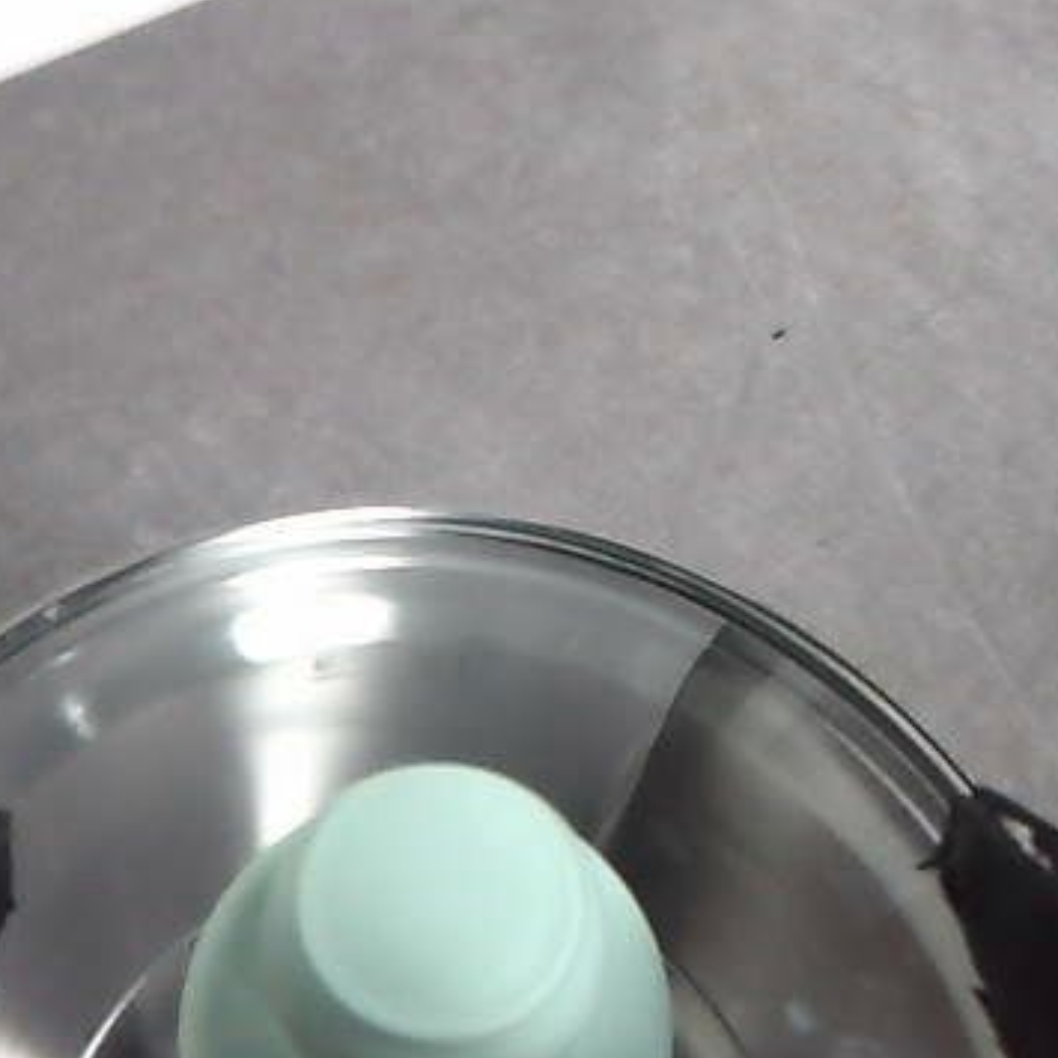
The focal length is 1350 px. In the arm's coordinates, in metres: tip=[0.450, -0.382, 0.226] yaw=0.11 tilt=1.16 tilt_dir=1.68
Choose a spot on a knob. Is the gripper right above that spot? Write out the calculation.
Knob: pixel (430, 1005)
Spot straight below the gripper: (492, 855)
Offset right in the image ≈ -0.005 m
Offset up in the image ≈ -0.012 m
Image right, in the arm's axes = (cos(yaw), sin(yaw)) = (cos(0.11), sin(0.11)) = (0.994, 0.110)
Image up, in the arm's axes = (-sin(yaw), cos(yaw)) = (-0.110, 0.994)
Move = offset right × image right + offset up × image up = -0.005 × (0.994, 0.110) + (-0.012) × (-0.110, 0.994) = (-0.004, -0.012) m
Target = tip + move = (0.450, -0.382) + (-0.004, -0.012) = (0.446, -0.394) m
Distance to move = √((-0.004)² + (-0.012)²) = 0.013 m
Lined up (within 0.02 m)? 0.013 < 0.02, so yes
